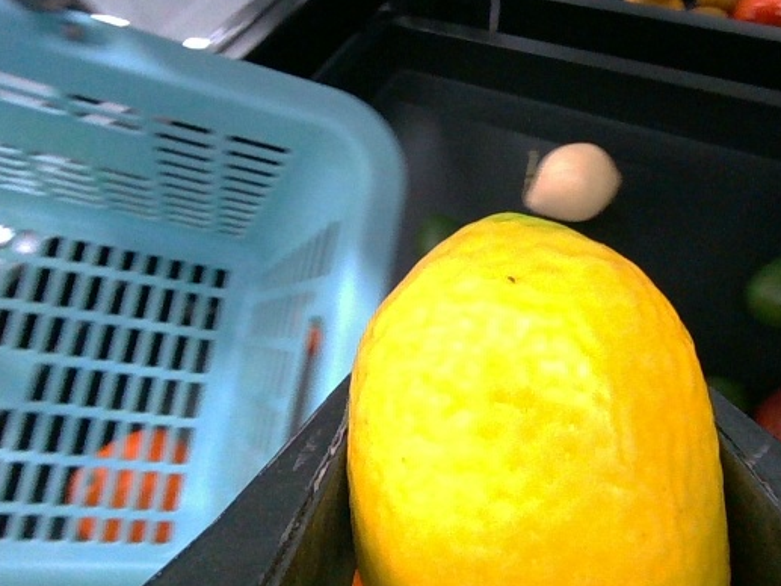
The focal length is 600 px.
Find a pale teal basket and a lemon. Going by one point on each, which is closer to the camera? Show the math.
Pale teal basket: pixel (194, 206), depth ≈ 35.0 cm
Lemon: pixel (534, 449), depth ≈ 6.4 cm
Depths: 6.4 < 35.0
Closer to the camera: lemon
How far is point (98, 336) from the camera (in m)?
0.370
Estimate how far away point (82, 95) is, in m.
0.247
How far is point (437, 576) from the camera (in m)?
0.064
